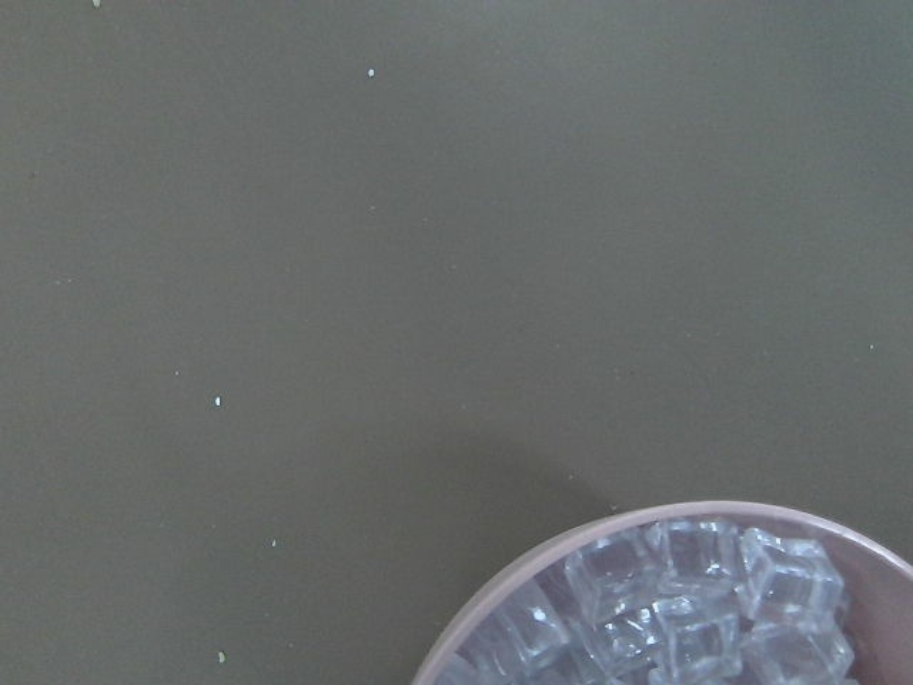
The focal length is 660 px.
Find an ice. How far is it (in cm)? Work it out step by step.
Position in the image: (614, 574)
Edge pixels: (572, 591), (655, 560)
Apparent size = √((655 - 572)² + (591 - 560)²) = 89 px
Real size ≈ 2.8 cm
Distance from the camera = focal length × real size / apparent size = 660 × 2.8 / 89 = 20.8 cm
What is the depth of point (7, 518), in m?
0.254
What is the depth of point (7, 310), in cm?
26.2
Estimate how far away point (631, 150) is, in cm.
30.1
